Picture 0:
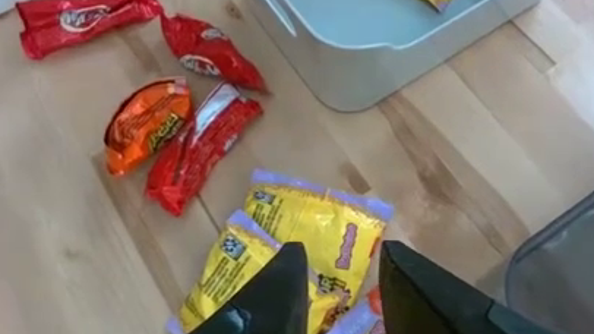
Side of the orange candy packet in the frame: left.
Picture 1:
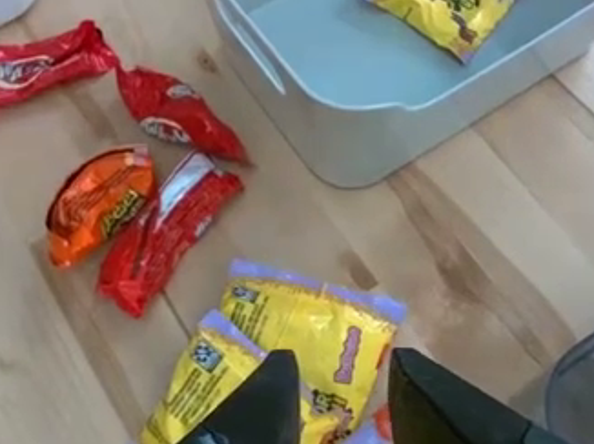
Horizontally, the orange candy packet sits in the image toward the left.
